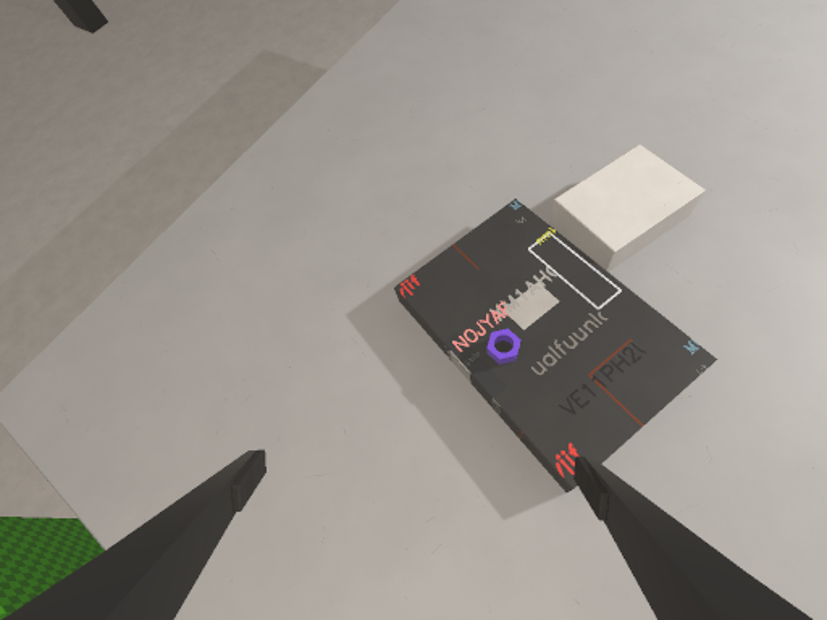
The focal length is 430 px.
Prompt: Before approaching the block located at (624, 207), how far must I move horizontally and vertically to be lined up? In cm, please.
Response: right 14.6 and up 8.2

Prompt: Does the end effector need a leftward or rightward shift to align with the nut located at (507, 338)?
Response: right

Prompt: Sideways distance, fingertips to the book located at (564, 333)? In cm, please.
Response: right 9.5

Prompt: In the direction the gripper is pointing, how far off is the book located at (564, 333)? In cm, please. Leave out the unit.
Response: 16.6

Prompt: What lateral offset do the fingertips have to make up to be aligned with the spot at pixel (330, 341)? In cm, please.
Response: left 7.1

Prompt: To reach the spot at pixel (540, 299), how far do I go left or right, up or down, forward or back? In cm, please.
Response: right 8.3, up 1.9 and forward 18.3

